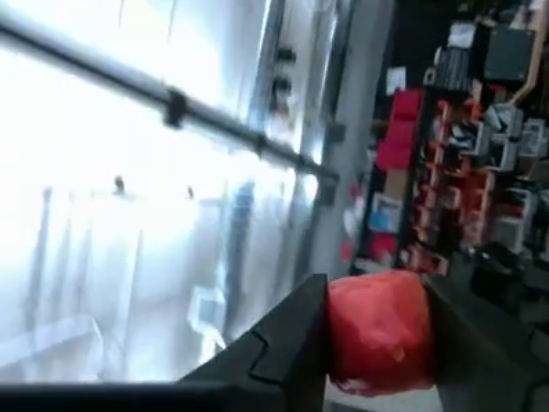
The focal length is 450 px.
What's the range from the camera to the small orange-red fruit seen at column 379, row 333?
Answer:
0.08 m from the camera.
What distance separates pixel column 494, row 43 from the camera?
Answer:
Around 1.98 m.
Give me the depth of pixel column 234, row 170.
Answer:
Estimated at 3.87 m.
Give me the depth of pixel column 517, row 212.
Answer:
Depth: 1.98 m.
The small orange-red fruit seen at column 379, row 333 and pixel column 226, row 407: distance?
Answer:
My estimate is 0.05 m.
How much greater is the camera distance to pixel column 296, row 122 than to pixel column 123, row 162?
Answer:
1.57 m.
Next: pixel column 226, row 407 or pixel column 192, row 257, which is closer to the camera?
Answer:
That's pixel column 226, row 407.
